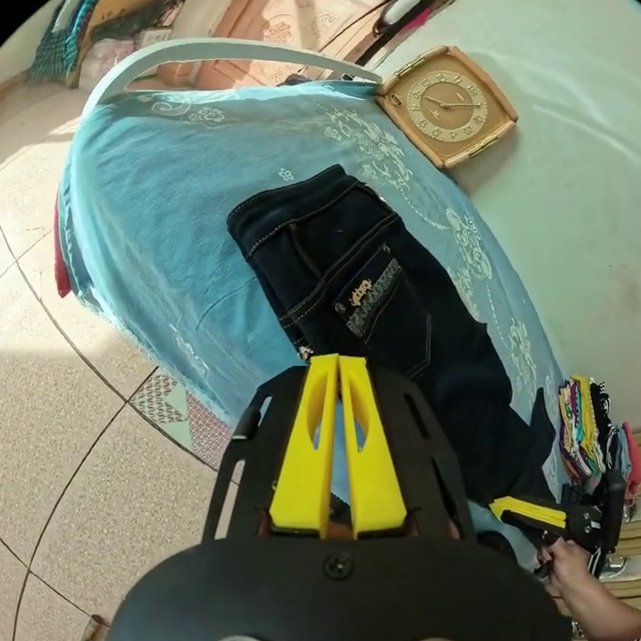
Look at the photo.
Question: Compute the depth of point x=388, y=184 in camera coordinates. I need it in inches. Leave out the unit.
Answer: 29.5

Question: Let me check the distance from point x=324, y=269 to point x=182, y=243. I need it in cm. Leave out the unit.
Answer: 20.3

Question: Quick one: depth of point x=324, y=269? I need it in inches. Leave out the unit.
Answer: 14.8

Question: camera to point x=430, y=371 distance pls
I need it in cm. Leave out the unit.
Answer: 47.9

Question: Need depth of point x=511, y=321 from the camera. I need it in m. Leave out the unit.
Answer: 0.993

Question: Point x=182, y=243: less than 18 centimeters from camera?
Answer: no

